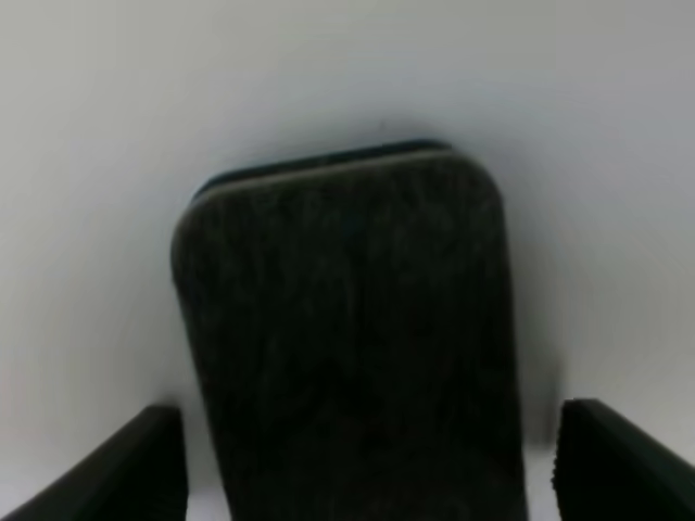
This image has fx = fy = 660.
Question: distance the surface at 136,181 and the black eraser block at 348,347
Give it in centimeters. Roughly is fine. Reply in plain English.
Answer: The direct distance between the surface at 136,181 and the black eraser block at 348,347 works out to 4 cm.

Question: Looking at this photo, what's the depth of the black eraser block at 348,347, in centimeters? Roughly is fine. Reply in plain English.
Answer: The distance from the camera to the black eraser block at 348,347 is 10 cm.

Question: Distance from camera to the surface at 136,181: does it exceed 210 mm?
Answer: No

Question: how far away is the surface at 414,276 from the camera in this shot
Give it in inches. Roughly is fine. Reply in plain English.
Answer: Along the camera's viewing axis, the surface at 414,276 is 4 in out.

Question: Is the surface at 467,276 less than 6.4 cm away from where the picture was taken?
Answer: No

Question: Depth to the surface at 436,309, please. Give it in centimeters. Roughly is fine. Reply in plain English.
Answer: The estimated depth of the surface at 436,309 from the camera is 11 cm.

